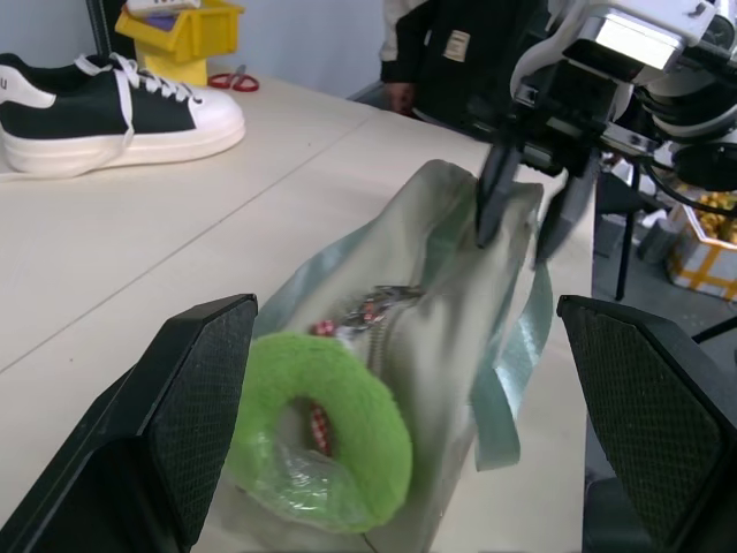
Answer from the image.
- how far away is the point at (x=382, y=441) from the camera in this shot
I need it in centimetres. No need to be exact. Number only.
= 16
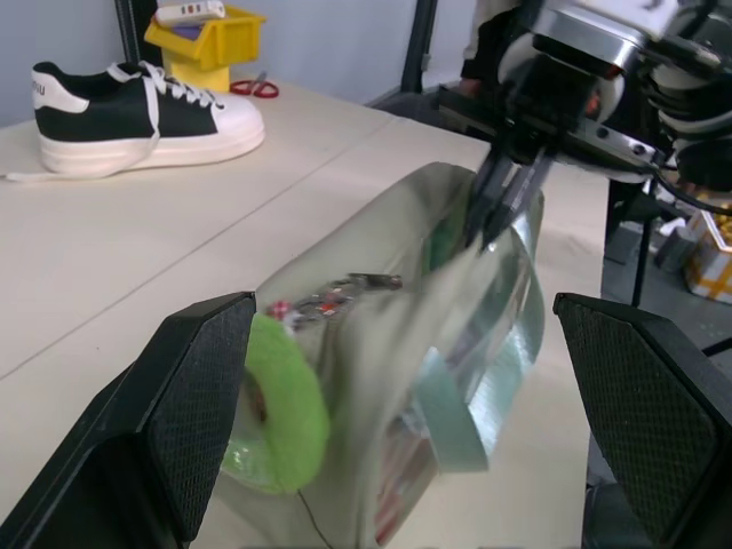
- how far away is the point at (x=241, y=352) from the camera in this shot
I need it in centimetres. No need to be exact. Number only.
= 9
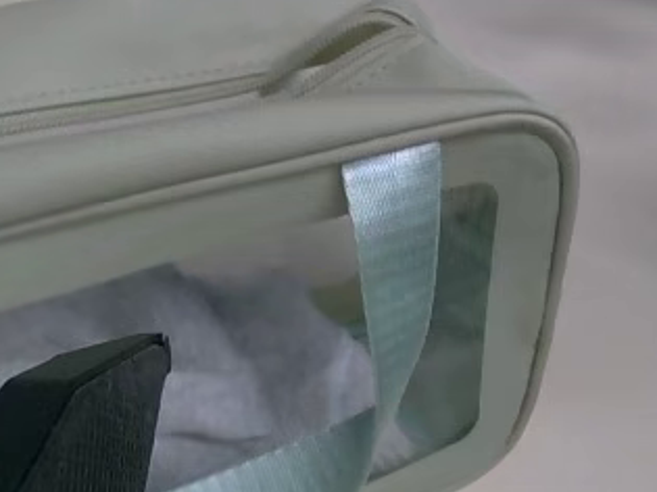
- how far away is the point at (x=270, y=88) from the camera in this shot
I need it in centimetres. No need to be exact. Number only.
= 21
